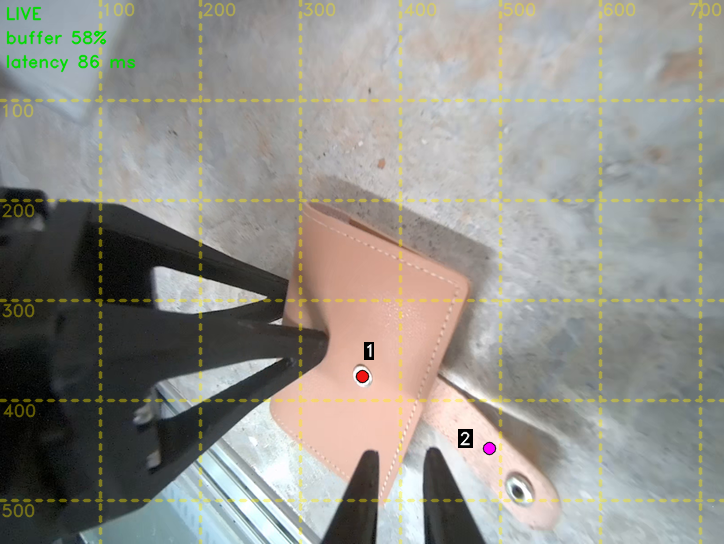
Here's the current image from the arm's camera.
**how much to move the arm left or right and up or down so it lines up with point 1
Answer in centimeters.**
I'd say 1.3 cm left and 0.3 cm up.

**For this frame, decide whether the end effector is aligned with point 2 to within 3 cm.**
no

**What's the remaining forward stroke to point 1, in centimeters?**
Approximately 3.5 cm.

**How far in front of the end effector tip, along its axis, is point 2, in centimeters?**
Roughly 1.9 cm.

